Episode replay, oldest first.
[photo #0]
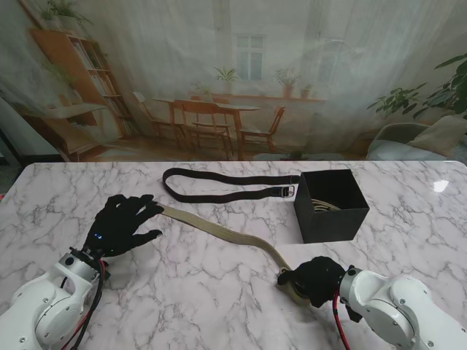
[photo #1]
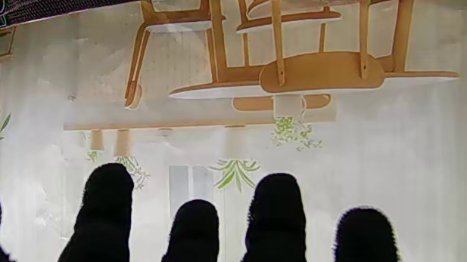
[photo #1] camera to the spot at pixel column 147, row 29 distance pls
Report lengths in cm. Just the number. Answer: 73.8
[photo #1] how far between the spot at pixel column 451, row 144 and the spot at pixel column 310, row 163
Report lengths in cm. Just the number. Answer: 18.9
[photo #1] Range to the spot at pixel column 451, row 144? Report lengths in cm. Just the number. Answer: 63.5
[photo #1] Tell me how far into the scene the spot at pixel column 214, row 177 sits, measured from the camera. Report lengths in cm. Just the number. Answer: 68.6
